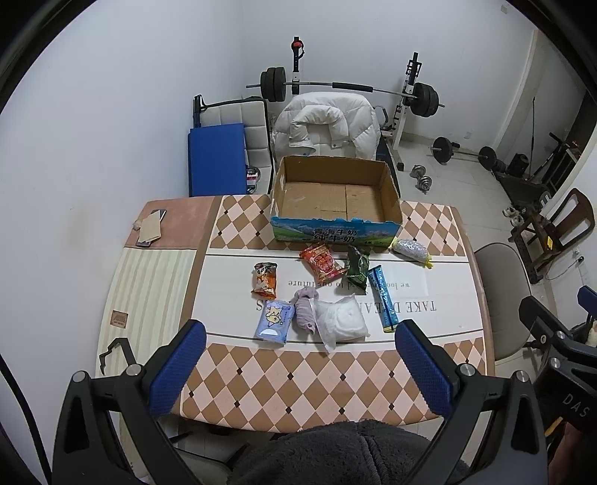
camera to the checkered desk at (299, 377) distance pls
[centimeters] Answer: Around 44.9 cm.
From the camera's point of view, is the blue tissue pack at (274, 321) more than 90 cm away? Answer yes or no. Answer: no
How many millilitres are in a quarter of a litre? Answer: 250 millilitres
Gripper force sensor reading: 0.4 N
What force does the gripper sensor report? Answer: 0.4 N
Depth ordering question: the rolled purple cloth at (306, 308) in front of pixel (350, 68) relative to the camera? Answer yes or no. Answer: yes
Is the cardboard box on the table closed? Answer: No, it is open
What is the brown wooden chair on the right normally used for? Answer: Sitting on
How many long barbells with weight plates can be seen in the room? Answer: Two
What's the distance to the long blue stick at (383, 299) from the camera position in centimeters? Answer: Estimated at 51.2 cm.
